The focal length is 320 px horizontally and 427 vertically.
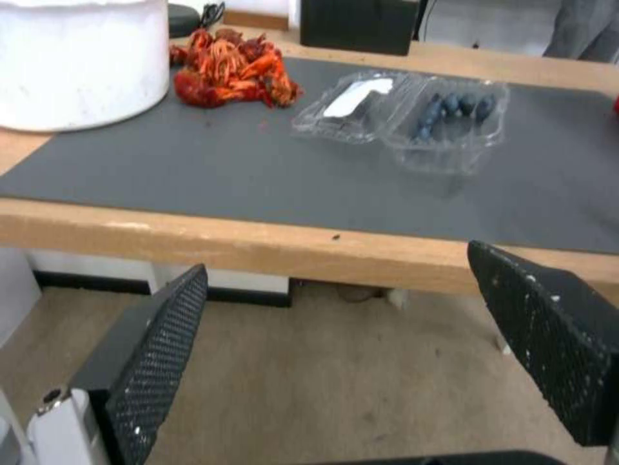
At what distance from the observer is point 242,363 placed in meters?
1.03

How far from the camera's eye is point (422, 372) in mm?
1062

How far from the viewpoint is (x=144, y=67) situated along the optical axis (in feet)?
1.05

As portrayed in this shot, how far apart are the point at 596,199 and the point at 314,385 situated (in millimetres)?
833

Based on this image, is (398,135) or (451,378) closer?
(398,135)

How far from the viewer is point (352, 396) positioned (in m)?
0.98

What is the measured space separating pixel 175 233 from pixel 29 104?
0.619ft

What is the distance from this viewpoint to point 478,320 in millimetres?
1236

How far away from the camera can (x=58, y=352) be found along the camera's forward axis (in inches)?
40.28

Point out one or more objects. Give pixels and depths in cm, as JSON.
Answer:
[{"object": "container", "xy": [400, 113], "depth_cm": 38.7}]

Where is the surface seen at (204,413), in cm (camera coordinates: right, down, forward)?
(-30.3, 38.7, 91.3)

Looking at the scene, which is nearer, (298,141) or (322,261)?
(322,261)

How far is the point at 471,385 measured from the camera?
104.8 cm

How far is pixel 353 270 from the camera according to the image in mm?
229

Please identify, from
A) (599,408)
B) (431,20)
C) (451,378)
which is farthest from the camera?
(431,20)

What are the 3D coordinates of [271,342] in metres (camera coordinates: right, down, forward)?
(-0.129, 0.276, 1.091)

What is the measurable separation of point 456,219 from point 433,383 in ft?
3.00

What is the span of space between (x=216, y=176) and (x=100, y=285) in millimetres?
1174
